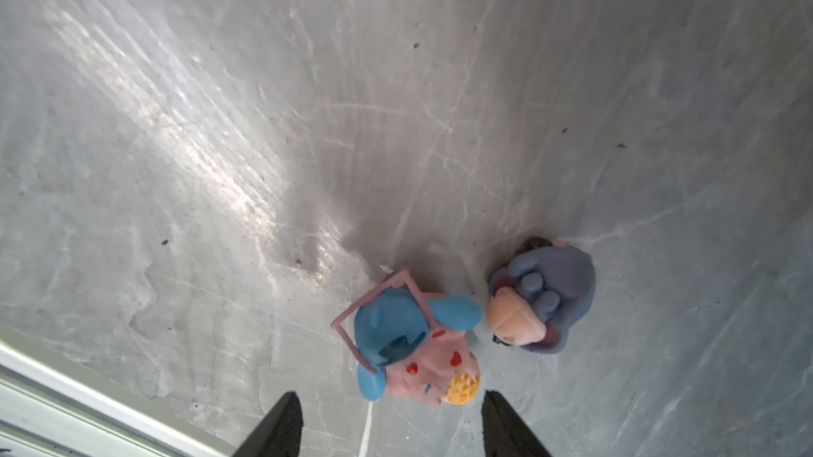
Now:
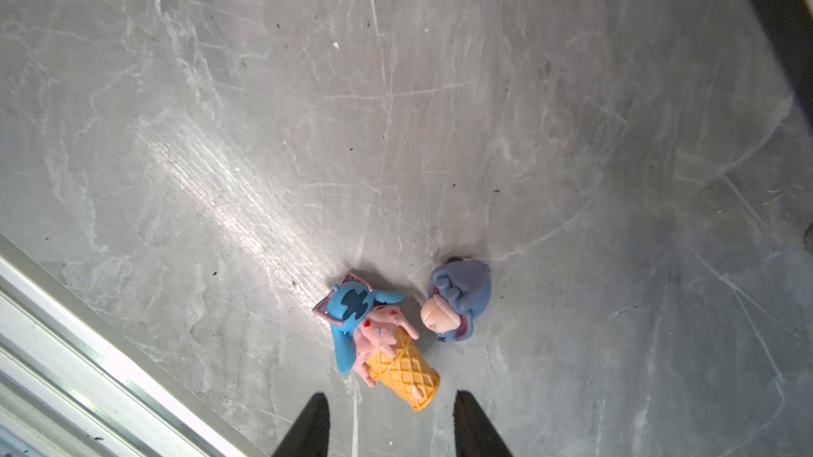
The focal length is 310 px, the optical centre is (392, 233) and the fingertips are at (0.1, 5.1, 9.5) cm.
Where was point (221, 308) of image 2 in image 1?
[179, 293]
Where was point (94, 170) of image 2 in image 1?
out of view
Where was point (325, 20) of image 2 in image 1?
out of view
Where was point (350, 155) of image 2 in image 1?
[412, 56]
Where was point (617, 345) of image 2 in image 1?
[682, 340]
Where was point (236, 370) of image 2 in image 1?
[208, 370]
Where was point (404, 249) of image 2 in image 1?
[469, 221]
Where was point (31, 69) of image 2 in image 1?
out of view
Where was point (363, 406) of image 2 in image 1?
[380, 405]
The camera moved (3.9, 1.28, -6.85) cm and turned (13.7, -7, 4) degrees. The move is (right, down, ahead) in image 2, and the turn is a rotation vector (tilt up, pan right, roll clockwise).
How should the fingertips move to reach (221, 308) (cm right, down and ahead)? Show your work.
Same point in image 1: (179, 293)
Lens distortion: small
With the camera's turn undone = (179, 293) rotated by (-13.7, 7, -4) degrees = (223, 382)
Parallax in y = 382 − 308 = 74 px
Pixels from centre = 382 − 233 = 149 px
Depth = (focal length × move down − pixels from centre × move ahead) ÷ parallax = (310 × 1.28 − 149 × (-6.85)) ÷ 74 = (396.8 − (-1020.65)) ÷ 74 = 1417.45 ÷ 74 = 19.2 cm
Right of the camera ≈ -10.6 cm
Down from the camera ≈ 4.4 cm
From the fingertips = (right, down, depth) − fingertips = (-10.6, 4.4, 19.2) − (0.1, 5.1, 9.5) = (-10.7, -0.7, 9.7) cm
Between the fingers? no
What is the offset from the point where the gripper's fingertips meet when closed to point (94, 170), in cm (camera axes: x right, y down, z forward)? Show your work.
Same point in image 1: out of view, so can't triangulate
Estimated depth ≈ 16.7 cm
Right of the camera ≈ -16.1 cm
Down from the camera ≈ -3.1 cm
From the fingertips = (right, down, depth) − fingertips = (-16.1, -3.1, 16.7) − (0.1, 5.1, 9.5) = (-16.2, -8.2, 7.2) cm
Between the fingers? no
